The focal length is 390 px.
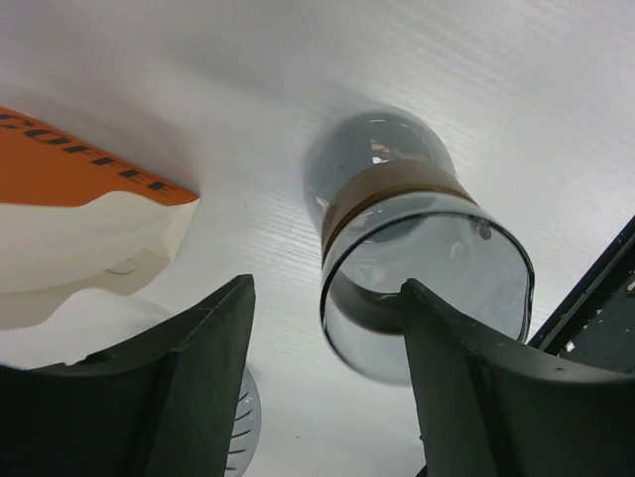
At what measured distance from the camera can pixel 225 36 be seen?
0.205 m

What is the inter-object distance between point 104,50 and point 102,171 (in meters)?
0.068

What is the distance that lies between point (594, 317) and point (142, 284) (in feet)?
1.067

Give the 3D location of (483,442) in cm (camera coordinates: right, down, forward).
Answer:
(2.9, 3.7, 6.9)

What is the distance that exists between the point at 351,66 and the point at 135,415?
0.661 feet

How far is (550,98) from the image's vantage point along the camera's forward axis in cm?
22.3

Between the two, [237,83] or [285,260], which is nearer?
[237,83]

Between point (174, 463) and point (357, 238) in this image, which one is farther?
point (357, 238)

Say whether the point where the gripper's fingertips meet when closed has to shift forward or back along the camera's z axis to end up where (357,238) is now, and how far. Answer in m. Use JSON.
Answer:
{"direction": "back", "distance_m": 0.029}

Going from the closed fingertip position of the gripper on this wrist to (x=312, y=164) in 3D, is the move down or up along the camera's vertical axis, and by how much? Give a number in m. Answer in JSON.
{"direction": "up", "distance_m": 0.065}

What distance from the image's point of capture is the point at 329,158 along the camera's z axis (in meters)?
0.236

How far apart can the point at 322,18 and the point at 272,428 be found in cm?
32.2

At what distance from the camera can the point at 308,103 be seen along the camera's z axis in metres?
0.222

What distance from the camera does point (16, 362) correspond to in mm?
304

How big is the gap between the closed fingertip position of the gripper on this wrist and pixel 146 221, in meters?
0.112

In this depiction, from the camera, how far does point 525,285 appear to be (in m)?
0.128

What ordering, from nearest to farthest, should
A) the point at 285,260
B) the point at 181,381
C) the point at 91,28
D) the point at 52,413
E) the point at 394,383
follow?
the point at 52,413 → the point at 181,381 → the point at 394,383 → the point at 91,28 → the point at 285,260

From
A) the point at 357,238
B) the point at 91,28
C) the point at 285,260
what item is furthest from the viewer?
the point at 285,260

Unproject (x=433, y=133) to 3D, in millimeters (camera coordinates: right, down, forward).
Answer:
(66, -63, 231)

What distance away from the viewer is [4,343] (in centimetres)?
29.5

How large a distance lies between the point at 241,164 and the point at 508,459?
0.207 meters

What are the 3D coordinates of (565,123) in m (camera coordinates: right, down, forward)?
(0.145, -0.069, 0.229)

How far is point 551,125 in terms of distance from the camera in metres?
0.230

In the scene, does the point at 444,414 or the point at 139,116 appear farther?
the point at 139,116

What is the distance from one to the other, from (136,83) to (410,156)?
0.535 ft

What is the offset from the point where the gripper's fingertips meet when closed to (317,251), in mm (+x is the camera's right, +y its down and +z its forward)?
(-4, -10, 116)

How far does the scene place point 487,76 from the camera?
21.6 cm
